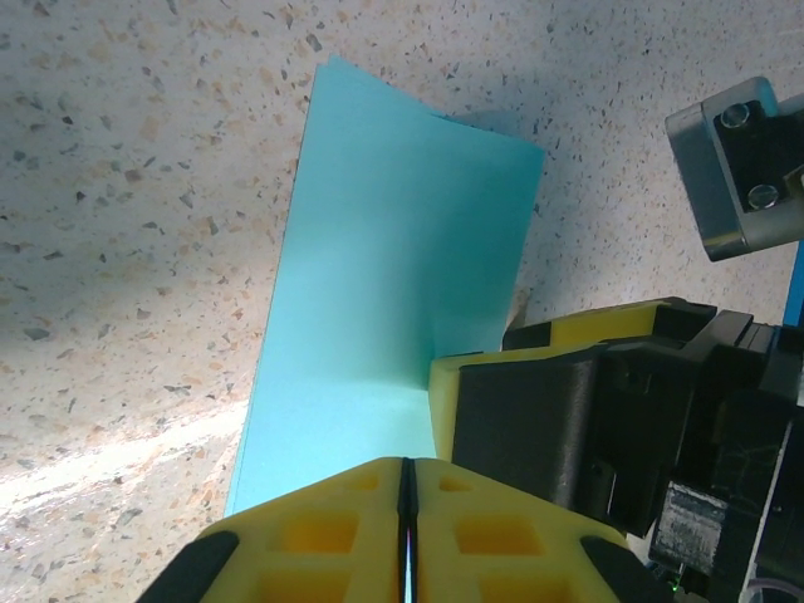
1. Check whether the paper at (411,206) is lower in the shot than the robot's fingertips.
no
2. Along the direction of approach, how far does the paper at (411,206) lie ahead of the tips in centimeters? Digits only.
9.2
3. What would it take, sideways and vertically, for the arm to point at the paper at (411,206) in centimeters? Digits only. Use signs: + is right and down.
(0.0, -2.7)
